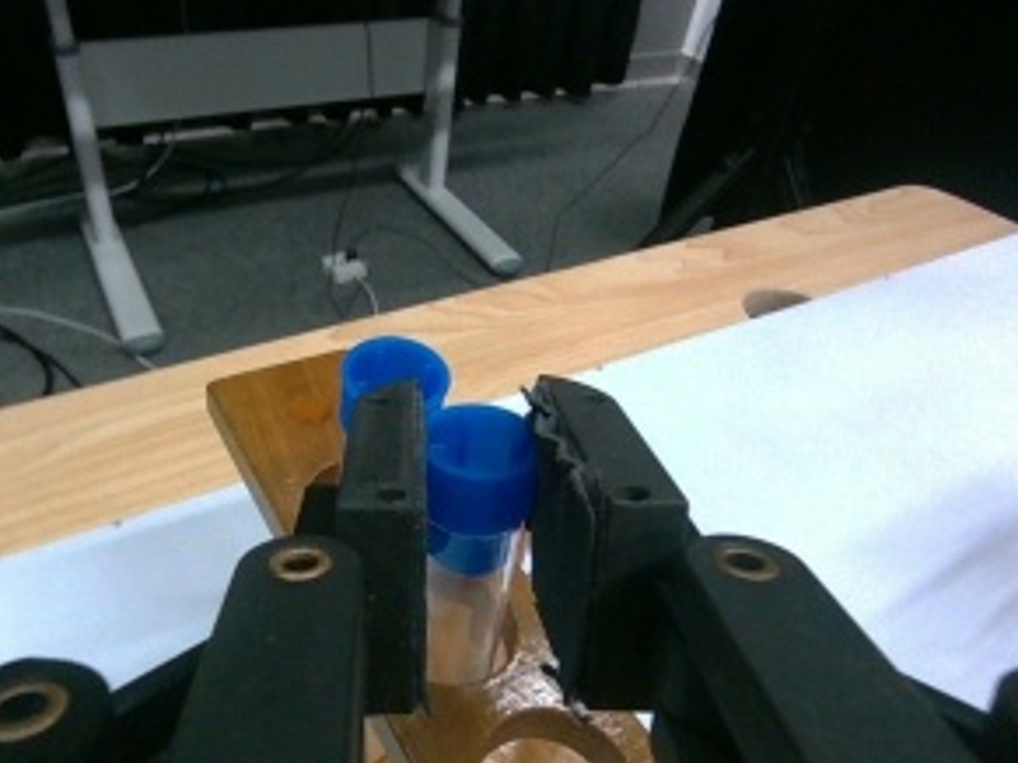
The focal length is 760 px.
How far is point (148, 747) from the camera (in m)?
0.063
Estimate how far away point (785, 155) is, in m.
1.373
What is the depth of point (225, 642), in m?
0.058
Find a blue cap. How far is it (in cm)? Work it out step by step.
Location: (481, 442)
Opposite edges: (482, 407), (482, 572)
Apparent size = 572 - 407 = 165 px
Physical size ~ 2.1 cm
Distance from the camera = focal length * physical size / apparent size = 760 * 2.1 / 165 = 9.7 cm
